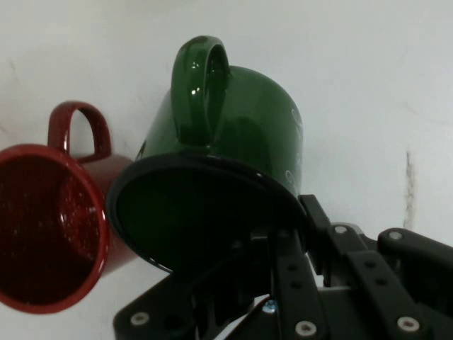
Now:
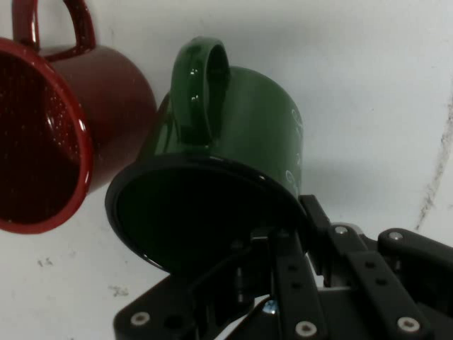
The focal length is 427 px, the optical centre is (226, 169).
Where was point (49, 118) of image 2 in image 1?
[62, 216]
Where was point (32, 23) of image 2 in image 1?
[65, 135]
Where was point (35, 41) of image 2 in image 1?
[65, 149]
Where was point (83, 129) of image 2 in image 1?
[103, 216]
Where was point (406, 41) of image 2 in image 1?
[363, 146]
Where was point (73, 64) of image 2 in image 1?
[96, 166]
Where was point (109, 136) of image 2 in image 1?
hidden
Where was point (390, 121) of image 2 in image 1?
[357, 210]
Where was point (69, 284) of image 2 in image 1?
out of view
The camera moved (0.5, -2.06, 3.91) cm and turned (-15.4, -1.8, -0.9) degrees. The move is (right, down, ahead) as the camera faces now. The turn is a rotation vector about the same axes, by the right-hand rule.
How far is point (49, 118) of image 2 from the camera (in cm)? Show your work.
Match in image 1: (62, 216)
Lens distortion: small
Without the rotation = (62, 216) rotated by (15.4, 1.8, 0.9) degrees = (76, 98)
Parallax in x = 76 - 49 = 27 px
Pixels from centre = 76 - 226 = -150 px
Depth = (focal length * move right - pixels from centre * move ahead) / parallax = (427 * 0.5 - (-150) * 3.91) / 27 = (213.5 - (-586.5)) / 27 = 800 / 27 = 29.6 cm
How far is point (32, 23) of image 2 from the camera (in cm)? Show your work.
Match in image 1: (65, 135)
Lens distortion: small
Without the rotation = (65, 135) rotated by (15.4, 1.8, 0.9) degrees = (72, 12)
Parallax in x = 72 - 32 = 40 px
Pixels from centre = 72 - 226 = -154 px
Depth = (focal length * move right - pixels from centre * move ahead) / parallax = (427 * 0.5 - (-154) * 3.91) / 40 = (213.5 - (-602.14)) / 40 = 815.64 / 40 = 20.4 cm
